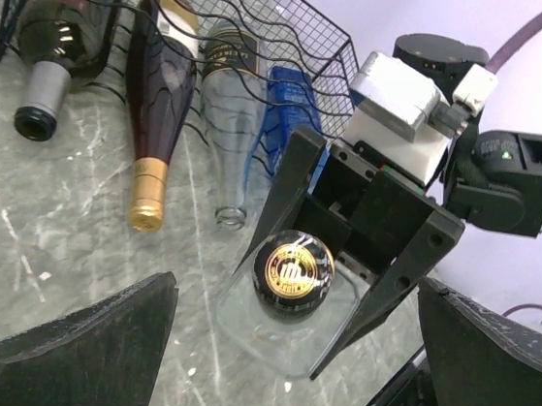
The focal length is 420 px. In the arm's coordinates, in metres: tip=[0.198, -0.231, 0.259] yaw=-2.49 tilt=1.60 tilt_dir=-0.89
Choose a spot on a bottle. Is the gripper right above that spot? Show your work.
Bottle: pixel (161, 68)
Where the gripper would land: (295, 284)
Error right in the image ~ -0.062 m
Error up in the image ~ 0.315 m
Image right, in the arm's axes = (cos(yaw), sin(yaw)) = (cos(-2.49), sin(-2.49)) = (-0.795, -0.606)
Image up, in the arm's axes = (-sin(yaw), cos(yaw)) = (0.606, -0.795)
Move = error right * image right + error up * image up = -0.062 * (-0.795, -0.606) + 0.315 * (0.606, -0.795) = (0.240, -0.213) m
Goal = tip + move = (0.198, -0.231) + (0.240, -0.213) = (0.438, -0.444) m
Distance to move = sqrt(0.240**2 + (-0.213)**2) = 0.321 m
Lined up (within 0.02 m)? 0.321 >= 0.02, so no
